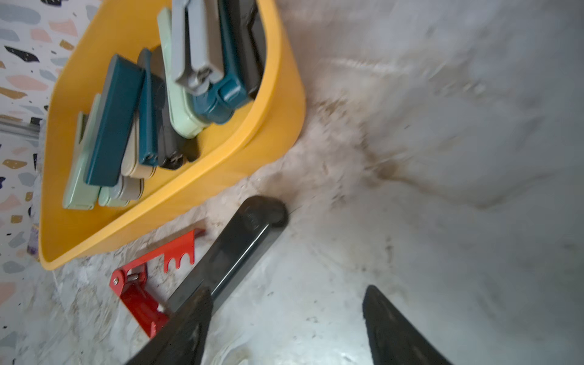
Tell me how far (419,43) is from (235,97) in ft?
0.462

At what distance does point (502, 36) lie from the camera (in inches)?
4.50

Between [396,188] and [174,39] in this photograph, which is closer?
[396,188]

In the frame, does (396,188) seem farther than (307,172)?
No

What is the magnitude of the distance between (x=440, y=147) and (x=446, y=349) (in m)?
0.105

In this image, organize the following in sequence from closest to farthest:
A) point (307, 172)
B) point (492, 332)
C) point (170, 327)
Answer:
point (170, 327)
point (492, 332)
point (307, 172)

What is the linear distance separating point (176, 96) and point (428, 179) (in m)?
0.222

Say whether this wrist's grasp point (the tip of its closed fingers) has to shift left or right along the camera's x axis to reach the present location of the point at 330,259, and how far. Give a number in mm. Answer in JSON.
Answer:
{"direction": "right", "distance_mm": 30}

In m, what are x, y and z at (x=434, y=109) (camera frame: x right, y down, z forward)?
(0.090, -0.041, 0.126)

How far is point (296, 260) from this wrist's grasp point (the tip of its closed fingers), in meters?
0.063

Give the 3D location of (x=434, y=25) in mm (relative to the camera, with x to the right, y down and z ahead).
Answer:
(94, -94, 131)

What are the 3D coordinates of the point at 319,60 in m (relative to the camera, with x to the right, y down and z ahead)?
(0.026, -0.093, 0.169)

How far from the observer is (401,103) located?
0.135m

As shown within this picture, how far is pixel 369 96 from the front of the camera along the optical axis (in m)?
0.146

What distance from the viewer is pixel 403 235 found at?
12.6 cm

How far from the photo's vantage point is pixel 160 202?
0.131m

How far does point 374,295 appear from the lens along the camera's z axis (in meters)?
0.086

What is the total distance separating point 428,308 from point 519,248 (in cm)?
5.3

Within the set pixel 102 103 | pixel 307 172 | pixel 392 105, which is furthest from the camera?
pixel 102 103

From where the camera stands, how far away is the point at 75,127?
0.301 m

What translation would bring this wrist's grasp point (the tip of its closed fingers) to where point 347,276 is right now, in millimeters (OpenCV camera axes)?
(40, 9, 44)

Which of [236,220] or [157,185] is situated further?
[157,185]

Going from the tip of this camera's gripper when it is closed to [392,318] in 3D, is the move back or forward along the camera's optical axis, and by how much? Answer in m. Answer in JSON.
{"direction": "back", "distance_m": 0.022}

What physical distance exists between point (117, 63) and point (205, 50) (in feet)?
0.490

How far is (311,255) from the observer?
0.502 feet

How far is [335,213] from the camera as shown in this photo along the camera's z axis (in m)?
0.148

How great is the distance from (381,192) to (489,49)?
0.312 feet
